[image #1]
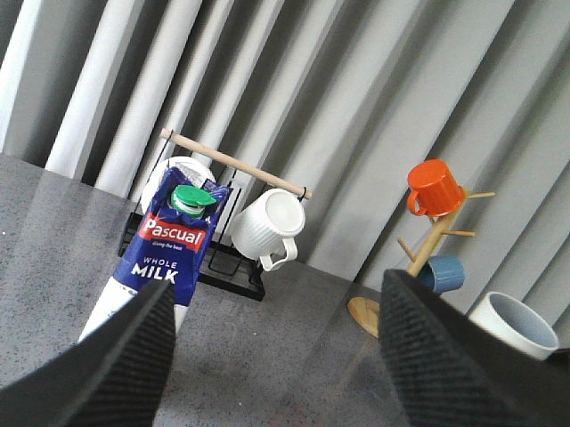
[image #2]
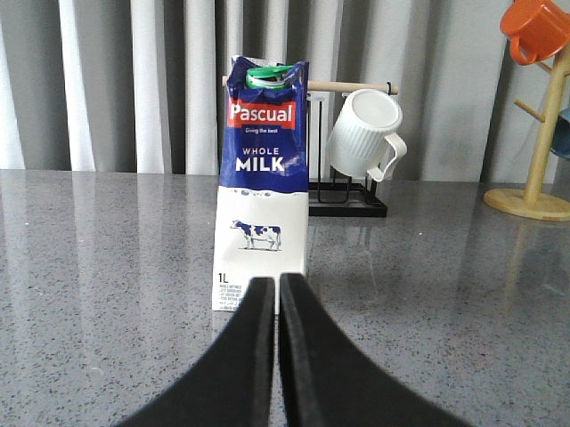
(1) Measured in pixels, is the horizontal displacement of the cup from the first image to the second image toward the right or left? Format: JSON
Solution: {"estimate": "right"}
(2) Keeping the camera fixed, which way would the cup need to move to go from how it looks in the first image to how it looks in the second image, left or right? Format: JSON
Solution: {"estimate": "right"}
